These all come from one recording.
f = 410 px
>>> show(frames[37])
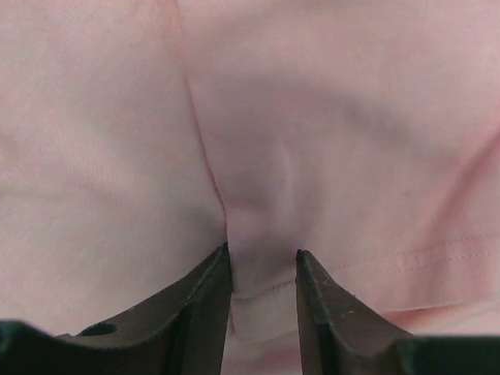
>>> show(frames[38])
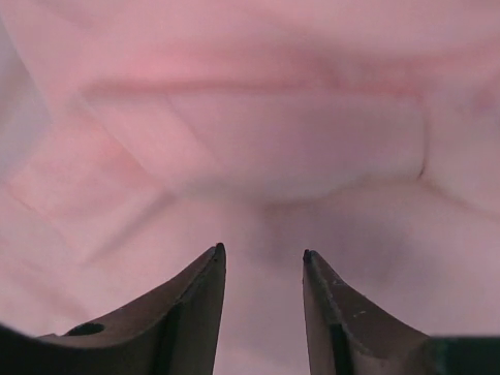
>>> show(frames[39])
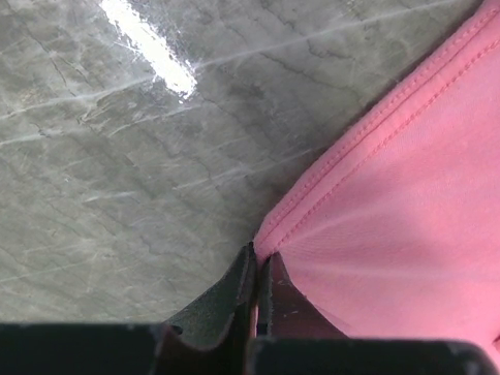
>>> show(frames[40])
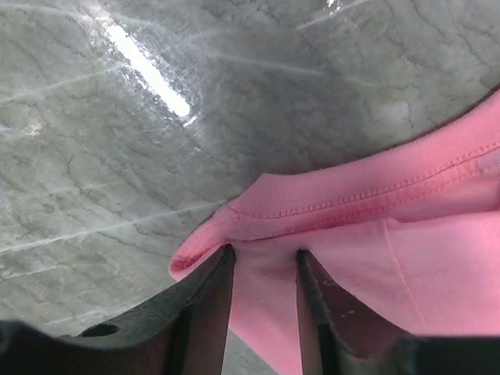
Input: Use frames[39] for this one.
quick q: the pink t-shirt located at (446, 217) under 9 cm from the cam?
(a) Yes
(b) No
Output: b
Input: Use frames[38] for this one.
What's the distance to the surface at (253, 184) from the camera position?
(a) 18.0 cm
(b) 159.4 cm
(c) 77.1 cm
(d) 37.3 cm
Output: a
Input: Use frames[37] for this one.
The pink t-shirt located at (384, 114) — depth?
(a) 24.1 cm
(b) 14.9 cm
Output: b
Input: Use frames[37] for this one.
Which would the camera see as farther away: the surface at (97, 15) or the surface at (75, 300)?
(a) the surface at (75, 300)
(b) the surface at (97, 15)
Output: a
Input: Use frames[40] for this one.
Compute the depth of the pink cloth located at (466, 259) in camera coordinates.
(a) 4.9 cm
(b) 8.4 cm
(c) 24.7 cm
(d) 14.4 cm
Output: d
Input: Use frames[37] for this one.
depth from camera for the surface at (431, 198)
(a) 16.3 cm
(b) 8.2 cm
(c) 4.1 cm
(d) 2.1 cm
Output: a
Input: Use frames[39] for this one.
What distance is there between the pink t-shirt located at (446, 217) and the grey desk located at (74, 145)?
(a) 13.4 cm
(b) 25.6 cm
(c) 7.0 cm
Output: a
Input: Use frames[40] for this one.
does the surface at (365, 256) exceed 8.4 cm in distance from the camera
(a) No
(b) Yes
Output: b
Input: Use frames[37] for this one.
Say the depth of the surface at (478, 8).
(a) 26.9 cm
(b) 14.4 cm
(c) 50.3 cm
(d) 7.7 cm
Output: b
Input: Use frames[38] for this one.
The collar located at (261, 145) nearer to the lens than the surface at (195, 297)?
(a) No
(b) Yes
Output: a
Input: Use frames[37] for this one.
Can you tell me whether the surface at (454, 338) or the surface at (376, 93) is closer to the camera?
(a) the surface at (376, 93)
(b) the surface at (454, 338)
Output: b
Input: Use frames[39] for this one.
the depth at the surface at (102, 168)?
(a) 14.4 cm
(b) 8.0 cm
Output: a
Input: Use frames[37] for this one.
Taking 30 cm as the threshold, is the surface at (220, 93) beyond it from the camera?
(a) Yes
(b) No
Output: b
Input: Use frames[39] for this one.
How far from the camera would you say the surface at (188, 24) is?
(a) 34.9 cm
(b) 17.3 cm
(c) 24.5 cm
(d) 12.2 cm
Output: d
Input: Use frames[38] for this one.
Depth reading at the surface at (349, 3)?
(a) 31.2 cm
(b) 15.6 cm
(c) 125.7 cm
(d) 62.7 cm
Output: b
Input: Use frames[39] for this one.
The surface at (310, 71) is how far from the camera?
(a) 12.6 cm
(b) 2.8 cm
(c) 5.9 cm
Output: a
